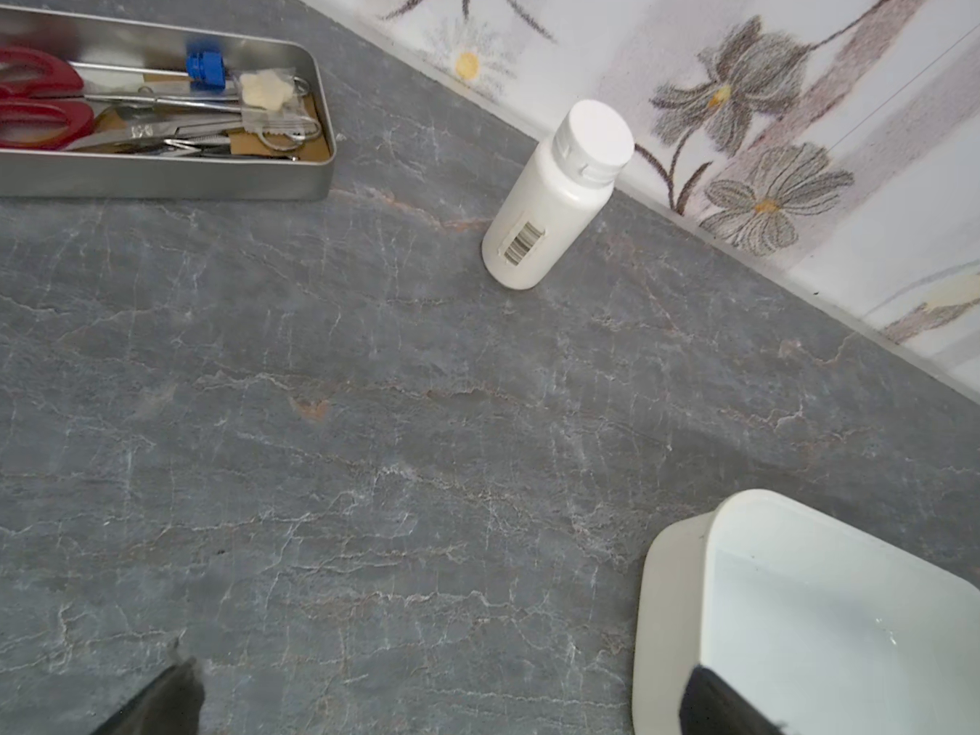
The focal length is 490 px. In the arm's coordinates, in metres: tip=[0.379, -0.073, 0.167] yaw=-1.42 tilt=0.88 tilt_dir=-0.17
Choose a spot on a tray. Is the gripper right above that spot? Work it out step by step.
Tray: pixel (113, 49)
Going straight down, the gripper lands at: (317, 636)
Error right in the image ≈ -0.139 m
Error up in the image ≈ 0.292 m
Image right, in the arm's axes = (cos(yaw), sin(yaw)) = (cos(-1.42), sin(-1.42)) = (0.150, -0.989)
Image up, in the arm's axes = (-sin(yaw), cos(yaw)) = (0.989, 0.150)
Move = error right × image right + error up × image up = -0.139 × (0.150, -0.989) + 0.292 × (0.989, 0.150) = (0.268, 0.181) m
Target = tip + move = (0.379, -0.073) + (0.268, 0.181) = (0.647, 0.108) m
Distance to move = √(0.268² + 0.181²) = 0.323 m
Lined up (within 0.02 m)? 0.323 ≥ 0.02, so no
